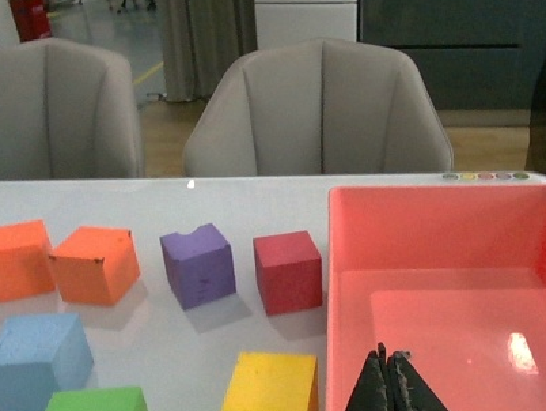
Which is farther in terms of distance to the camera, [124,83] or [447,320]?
[124,83]

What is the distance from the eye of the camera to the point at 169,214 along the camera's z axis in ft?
2.550

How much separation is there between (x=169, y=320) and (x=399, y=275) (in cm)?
25.4

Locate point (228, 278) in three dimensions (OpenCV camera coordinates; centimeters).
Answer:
(-4.6, 7.8, 57.9)

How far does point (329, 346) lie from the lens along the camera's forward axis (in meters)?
0.343

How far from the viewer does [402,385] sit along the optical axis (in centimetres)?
8.3

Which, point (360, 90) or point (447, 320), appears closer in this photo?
point (447, 320)

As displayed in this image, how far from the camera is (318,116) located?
106.5cm

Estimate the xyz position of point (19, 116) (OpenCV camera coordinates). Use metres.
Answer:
(-0.485, -0.169, 1.096)

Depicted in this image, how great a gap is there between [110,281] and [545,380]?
1.421 ft

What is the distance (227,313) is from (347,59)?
0.647 meters

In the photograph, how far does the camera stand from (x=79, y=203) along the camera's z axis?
2.720 feet

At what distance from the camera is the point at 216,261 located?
1.847 feet

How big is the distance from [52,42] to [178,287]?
77.5 cm

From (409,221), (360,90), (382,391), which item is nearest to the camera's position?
(382,391)

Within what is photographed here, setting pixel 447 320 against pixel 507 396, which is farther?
pixel 447 320

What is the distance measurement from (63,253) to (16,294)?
8.7 centimetres

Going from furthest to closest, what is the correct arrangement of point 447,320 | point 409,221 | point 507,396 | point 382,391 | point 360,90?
point 360,90 > point 409,221 > point 447,320 > point 507,396 > point 382,391

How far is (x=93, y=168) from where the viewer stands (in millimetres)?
1066

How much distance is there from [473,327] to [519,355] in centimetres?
5.3

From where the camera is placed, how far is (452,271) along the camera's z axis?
59.2cm

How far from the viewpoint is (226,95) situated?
102.9cm

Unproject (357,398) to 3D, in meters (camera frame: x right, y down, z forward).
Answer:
(0.013, 0.030, 0.081)
